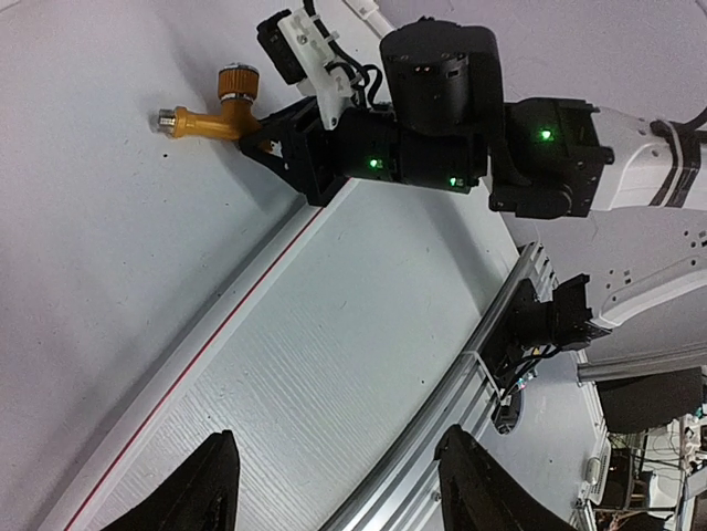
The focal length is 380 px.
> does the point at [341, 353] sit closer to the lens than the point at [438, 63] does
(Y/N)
N
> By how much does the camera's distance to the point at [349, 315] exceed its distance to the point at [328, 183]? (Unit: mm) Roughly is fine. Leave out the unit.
73
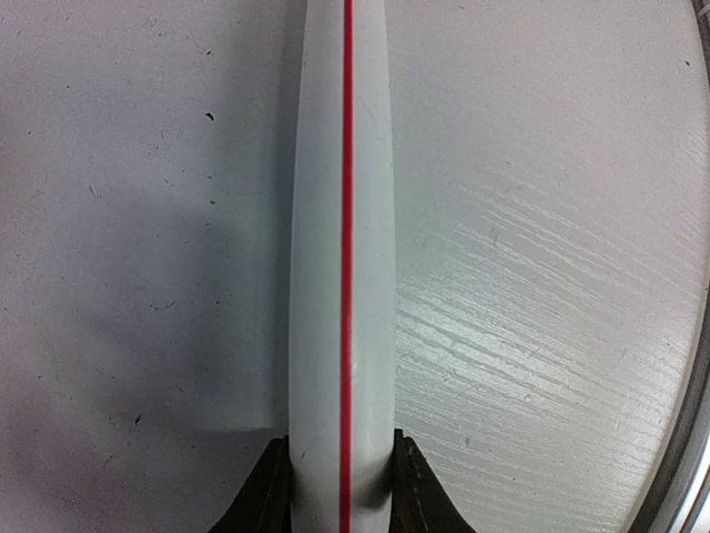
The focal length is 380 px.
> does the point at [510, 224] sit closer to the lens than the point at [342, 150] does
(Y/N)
N
